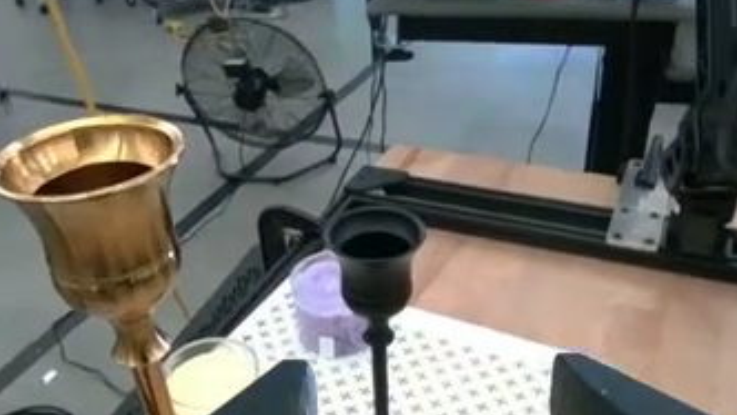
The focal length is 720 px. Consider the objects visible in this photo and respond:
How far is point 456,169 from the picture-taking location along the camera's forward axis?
90.8 centimetres

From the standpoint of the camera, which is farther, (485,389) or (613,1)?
(613,1)

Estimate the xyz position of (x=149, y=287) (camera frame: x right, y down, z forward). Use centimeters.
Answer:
(-4.0, 1.5, 13.0)

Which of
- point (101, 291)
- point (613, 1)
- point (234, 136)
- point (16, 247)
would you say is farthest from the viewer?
point (234, 136)

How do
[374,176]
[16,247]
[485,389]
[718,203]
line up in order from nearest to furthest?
[485,389] < [718,203] < [374,176] < [16,247]

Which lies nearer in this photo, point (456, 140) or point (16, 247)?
point (16, 247)

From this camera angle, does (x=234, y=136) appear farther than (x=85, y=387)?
Yes

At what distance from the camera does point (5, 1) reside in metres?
5.063

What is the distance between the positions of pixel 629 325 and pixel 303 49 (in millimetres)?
2238

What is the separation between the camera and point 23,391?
1.783 meters

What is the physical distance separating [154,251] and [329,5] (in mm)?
4746

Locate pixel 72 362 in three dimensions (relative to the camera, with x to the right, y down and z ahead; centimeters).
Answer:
(-78.8, 41.3, 186.8)

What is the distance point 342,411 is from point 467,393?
0.070 meters

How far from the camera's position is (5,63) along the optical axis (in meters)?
3.990

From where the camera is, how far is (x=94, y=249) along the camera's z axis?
12.2 centimetres

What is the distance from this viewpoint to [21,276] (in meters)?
2.235

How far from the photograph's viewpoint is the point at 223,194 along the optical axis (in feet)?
8.872

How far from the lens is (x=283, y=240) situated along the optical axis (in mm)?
802

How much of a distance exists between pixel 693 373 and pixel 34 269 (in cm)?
213.8

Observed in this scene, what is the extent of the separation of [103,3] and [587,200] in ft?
16.060

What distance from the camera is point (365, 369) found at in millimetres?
420

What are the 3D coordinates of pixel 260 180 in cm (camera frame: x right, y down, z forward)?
(-41.8, -10.0, 279.2)

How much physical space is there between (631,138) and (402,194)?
0.381m
